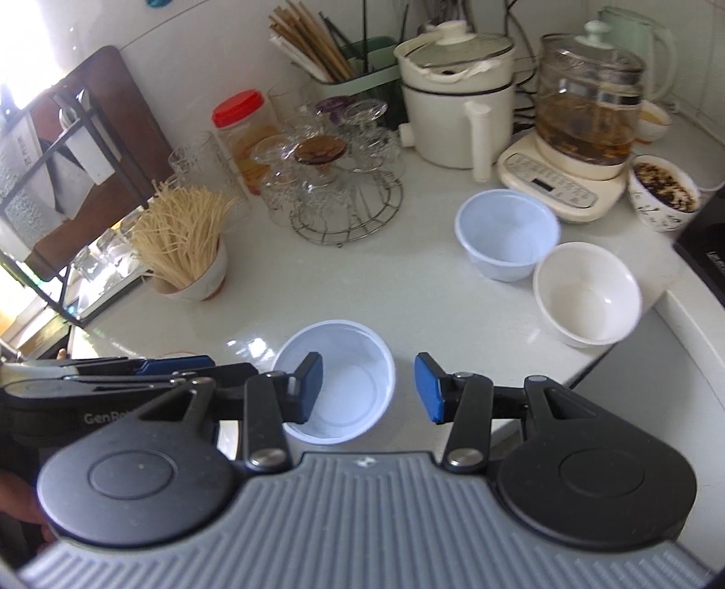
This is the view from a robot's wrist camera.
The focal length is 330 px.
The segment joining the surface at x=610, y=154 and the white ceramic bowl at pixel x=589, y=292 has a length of 19 cm.
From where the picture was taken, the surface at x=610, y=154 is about 34 cm away.
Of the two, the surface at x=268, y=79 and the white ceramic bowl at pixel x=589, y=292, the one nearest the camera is the white ceramic bowl at pixel x=589, y=292.
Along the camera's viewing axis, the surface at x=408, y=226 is 44 cm out.
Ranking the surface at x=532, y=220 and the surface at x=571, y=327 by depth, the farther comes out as the surface at x=532, y=220.
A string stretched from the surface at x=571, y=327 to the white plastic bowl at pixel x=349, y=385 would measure 24 cm.
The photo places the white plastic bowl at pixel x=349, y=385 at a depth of 33 cm.
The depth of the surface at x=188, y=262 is 41 cm.
